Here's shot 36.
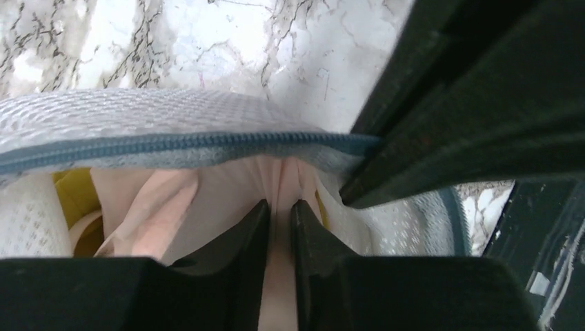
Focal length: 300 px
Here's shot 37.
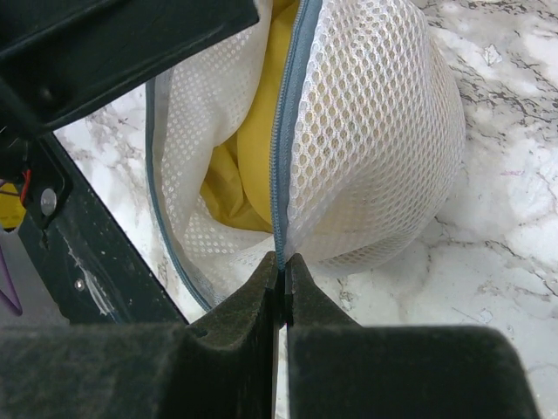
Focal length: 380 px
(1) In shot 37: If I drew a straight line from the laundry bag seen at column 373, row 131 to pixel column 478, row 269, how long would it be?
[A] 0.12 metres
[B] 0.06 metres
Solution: A
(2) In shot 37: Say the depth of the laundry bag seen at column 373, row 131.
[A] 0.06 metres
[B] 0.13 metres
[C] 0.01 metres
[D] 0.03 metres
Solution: B
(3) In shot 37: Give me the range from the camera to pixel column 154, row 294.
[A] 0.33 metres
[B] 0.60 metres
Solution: A
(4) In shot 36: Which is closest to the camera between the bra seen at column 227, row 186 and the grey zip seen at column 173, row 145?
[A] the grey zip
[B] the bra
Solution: A
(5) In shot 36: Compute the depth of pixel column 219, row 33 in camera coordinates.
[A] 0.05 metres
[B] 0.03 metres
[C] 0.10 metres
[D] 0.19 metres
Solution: D
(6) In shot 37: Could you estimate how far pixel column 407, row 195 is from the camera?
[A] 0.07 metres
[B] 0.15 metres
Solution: B
